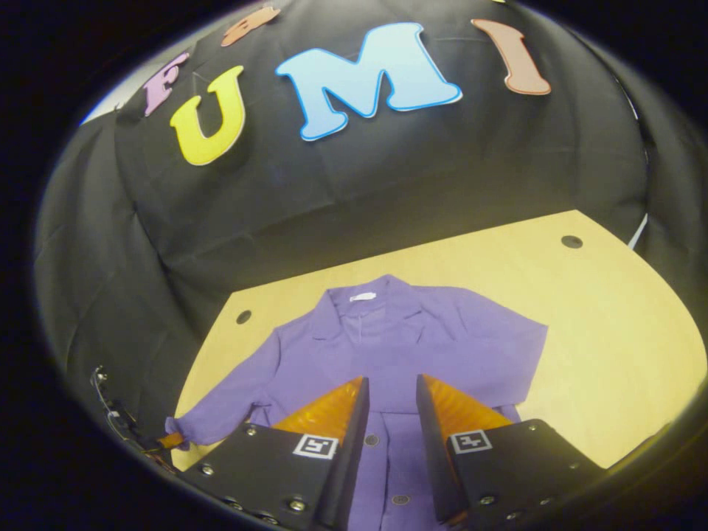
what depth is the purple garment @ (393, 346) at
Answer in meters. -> 0.340 meters
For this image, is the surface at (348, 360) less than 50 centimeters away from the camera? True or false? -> true
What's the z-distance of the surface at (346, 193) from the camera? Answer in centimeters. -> 52.2 centimeters
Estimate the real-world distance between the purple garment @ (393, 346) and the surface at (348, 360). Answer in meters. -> 0.075 meters
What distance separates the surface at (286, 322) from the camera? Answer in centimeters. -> 49.9 centimeters
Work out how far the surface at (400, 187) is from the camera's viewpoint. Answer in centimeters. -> 50.2 centimeters
